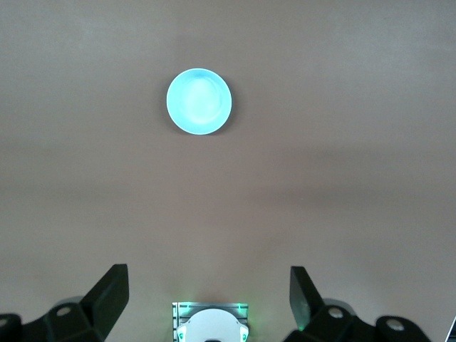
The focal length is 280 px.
The blue bowl width?
[A] 4.9 inches
[B] 10.2 inches
[C] 2.3 inches
[D] 21.2 inches
A
Let me know the depth of the blue bowl.
[A] 42.7 inches
[B] 21.7 inches
B
